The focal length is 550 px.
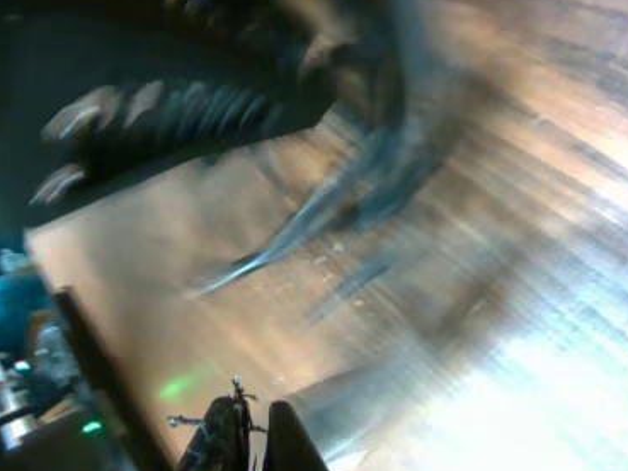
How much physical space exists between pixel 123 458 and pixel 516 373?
1.162 feet

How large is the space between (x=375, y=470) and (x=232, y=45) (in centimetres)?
15.9

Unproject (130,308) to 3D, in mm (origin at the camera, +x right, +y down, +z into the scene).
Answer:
(-126, 50, 369)

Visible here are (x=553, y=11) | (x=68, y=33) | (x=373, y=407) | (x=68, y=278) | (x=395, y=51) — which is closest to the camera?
(x=68, y=33)

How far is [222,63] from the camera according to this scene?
9.8 cm

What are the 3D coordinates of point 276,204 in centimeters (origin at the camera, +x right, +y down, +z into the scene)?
(-1.4, -1.1, 19.9)

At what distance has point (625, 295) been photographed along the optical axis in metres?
0.115

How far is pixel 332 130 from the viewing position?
6.51 inches

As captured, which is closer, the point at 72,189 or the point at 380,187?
the point at 72,189

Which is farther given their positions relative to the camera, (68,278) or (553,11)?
(68,278)

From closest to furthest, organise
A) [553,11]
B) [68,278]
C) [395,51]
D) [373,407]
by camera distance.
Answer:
1. [553,11]
2. [395,51]
3. [373,407]
4. [68,278]

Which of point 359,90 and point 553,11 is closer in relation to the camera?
point 553,11

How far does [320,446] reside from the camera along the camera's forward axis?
226 mm

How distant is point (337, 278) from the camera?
0.184 meters

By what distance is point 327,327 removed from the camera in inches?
7.75

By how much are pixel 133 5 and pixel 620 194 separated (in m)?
0.095

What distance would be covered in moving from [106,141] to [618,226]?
4.04 inches

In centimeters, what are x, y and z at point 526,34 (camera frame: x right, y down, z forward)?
(4.2, -4.0, 11.4)

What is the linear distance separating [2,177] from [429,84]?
0.097 metres

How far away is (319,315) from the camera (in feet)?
0.654

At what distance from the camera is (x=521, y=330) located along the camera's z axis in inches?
5.38

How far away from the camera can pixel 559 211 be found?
12.0 centimetres

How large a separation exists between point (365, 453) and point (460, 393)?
0.060 meters
